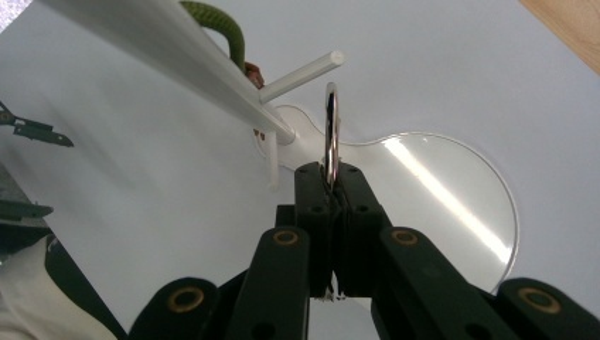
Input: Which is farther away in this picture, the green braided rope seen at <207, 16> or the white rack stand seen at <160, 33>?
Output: the green braided rope
